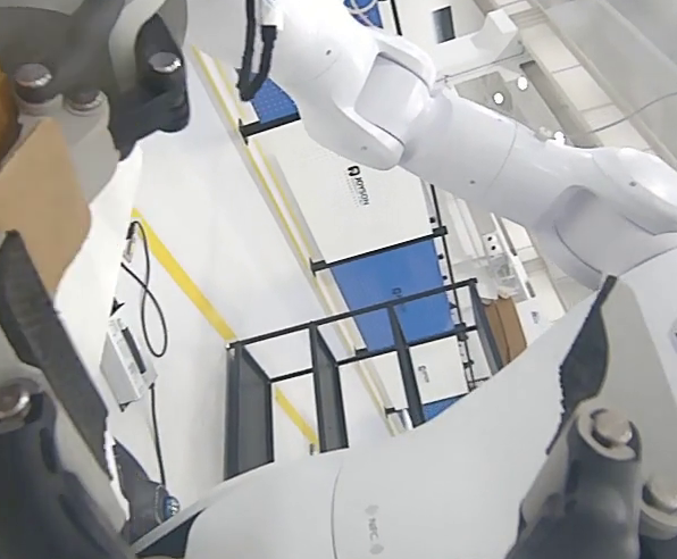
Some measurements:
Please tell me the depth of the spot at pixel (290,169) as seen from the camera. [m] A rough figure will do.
About 3.71 m
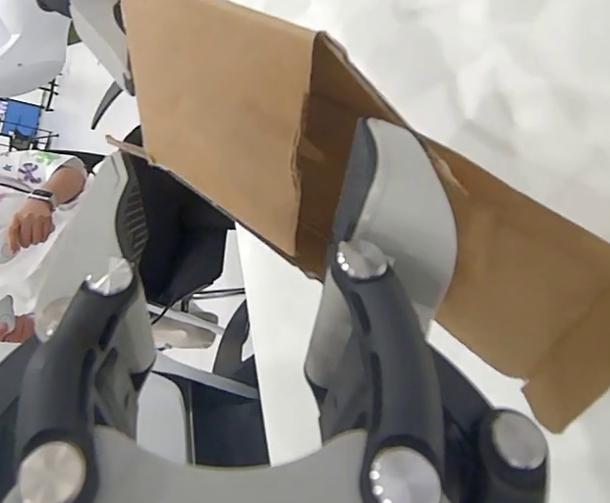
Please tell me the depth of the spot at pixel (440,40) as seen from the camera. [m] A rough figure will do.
About 0.29 m
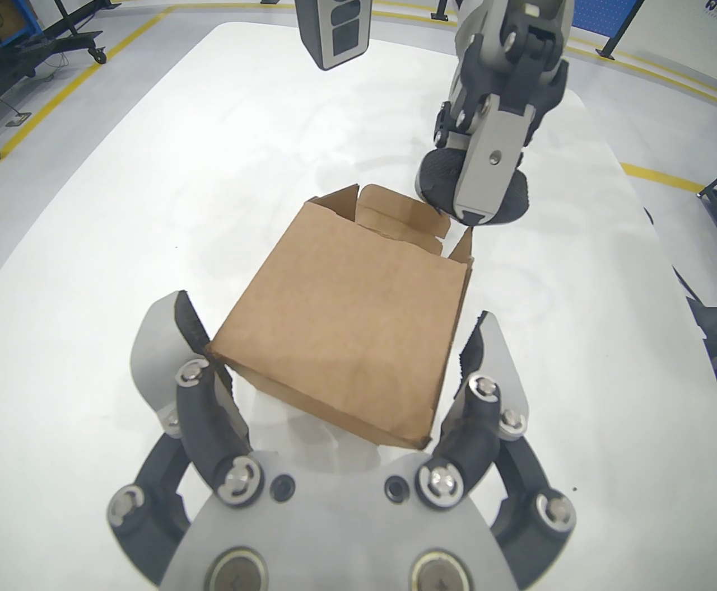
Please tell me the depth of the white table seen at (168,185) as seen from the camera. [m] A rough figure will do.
About 0.23 m
